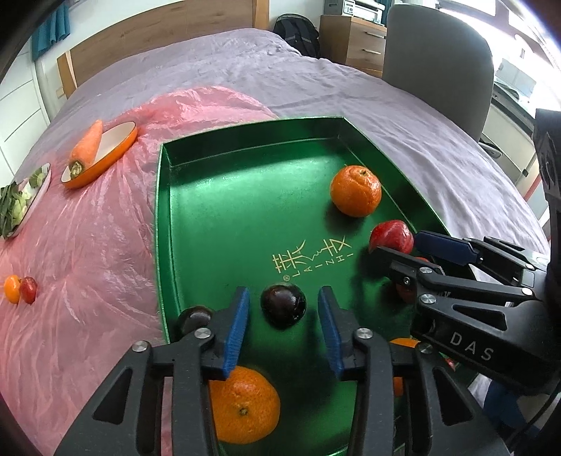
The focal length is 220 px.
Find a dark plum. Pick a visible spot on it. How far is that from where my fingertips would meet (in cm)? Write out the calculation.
Where the fingertips would meet: at (280, 293), depth ≈ 13.1 cm
Dark plum: at (283, 305), depth ≈ 11.6 cm
Forward = object depth − fingertip depth = 11.6 − 13.1 = -1.5 cm
Right of the fingertips ≈ 0.1 cm
Down from the fingertips ≈ 0.4 cm
Distance = √(forward² + right² + down²) = √((-1.5)² + 0.1² + 0.4²) = 1.6 cm
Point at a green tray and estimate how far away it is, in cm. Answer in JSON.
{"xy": [217, 210], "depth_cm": 17.6}
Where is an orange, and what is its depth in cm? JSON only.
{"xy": [244, 403], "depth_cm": 7.2}
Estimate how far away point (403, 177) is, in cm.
17.5
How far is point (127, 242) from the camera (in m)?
0.15
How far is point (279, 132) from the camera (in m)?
0.22
